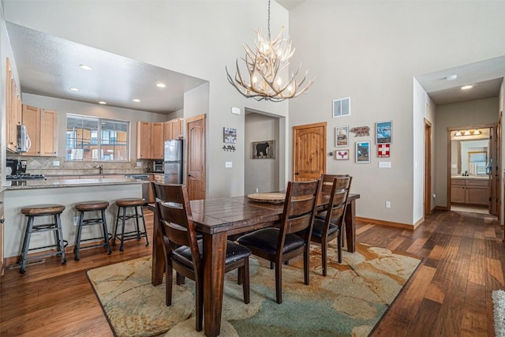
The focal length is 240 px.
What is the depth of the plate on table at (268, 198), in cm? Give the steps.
Edges: (247, 198), (285, 198)
True span ≈ 37.4 cm
Span in pixels = 285 − 247 = 38 px
Distance = focal length × true span ÷ span in pixels = 240 × 37.4 ÷ 38 = 236.2 cm
